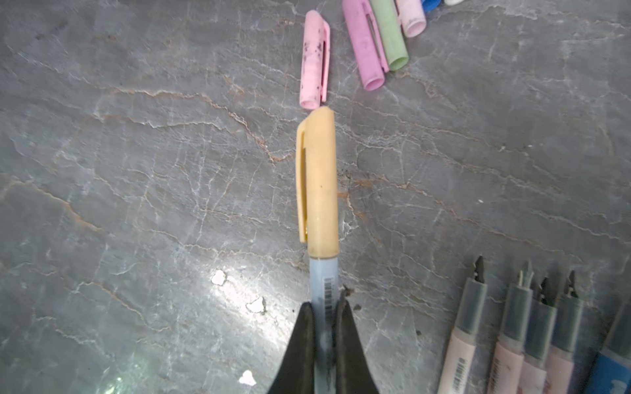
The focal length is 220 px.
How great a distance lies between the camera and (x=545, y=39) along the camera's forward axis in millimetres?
144

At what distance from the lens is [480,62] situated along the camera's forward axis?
0.145 m

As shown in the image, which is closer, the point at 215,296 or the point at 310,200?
the point at 310,200

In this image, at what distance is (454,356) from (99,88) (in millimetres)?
289

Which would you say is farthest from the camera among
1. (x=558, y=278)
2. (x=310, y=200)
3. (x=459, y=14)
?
(x=459, y=14)

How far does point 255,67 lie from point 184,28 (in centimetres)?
6.4

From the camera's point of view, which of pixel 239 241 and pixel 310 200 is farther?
pixel 239 241

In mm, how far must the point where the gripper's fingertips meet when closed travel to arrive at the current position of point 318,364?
17

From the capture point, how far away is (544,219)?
13.3cm

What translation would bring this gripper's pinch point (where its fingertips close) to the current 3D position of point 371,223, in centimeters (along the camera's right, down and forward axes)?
(3.1, -3.2, 4.5)

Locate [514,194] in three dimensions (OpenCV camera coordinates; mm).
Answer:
(118, 2, 136)

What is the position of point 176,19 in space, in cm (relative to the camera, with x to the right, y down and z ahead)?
(-10.8, -11.9, 16.5)

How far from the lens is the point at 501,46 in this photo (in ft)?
0.477

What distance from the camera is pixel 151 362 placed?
0.470 feet

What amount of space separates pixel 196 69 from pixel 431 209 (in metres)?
0.184

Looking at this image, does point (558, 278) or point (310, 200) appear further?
point (558, 278)

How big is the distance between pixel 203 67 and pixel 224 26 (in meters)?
0.032

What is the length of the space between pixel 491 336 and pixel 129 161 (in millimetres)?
257

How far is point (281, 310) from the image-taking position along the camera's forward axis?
0.139 m

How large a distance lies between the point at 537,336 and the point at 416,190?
0.317 ft

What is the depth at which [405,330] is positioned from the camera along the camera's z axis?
5.23 inches

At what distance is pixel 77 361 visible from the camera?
0.147 meters

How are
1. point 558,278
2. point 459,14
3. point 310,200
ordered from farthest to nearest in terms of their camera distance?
point 459,14 → point 558,278 → point 310,200

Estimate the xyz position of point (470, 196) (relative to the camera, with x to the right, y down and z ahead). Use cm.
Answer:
(9.2, 0.3, 13.7)

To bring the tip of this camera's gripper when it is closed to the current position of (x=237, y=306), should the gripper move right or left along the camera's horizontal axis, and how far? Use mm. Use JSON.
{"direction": "left", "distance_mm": 54}

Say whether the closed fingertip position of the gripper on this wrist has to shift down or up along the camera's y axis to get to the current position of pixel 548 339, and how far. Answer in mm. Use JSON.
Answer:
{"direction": "down", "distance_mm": 24}

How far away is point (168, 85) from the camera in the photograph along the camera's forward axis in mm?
160
